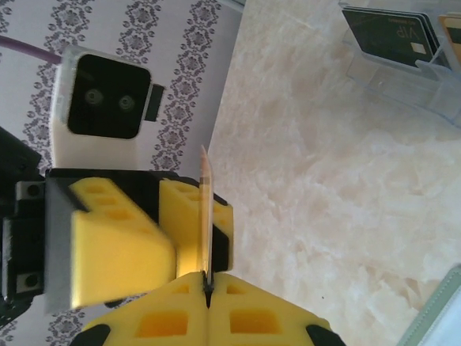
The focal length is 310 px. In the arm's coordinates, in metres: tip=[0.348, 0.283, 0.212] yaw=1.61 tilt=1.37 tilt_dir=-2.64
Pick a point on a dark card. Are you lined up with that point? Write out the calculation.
Dark card: at (390, 31)
Spot straight below the gripper: right of the picture
Gap right in the picture ≈ 0.033 m (measured parallel to the ground, though from here the point appears left of the landing spot)
Gap up in the picture ≈ 0.189 m
Picture right, in the arm's axes = (cos(yaw), sin(yaw)) = (cos(1.61), sin(1.61)) = (-0.039, 0.999)
Picture up, in the arm's axes = (-sin(yaw), cos(yaw)) = (-0.999, -0.039)
Move = gap right × picture right + gap up × picture up = 0.033 × (-0.039, 0.999) + 0.189 × (-0.999, -0.039) = (-0.190, 0.026) m
Goal = tip + move = (0.348, 0.283) + (-0.190, 0.026) = (0.158, 0.309) m
Distance to move = √((-0.190)² + 0.026²) = 0.192 m
Lined up (within 0.02 m)? 0.192 ≥ 0.02, so no
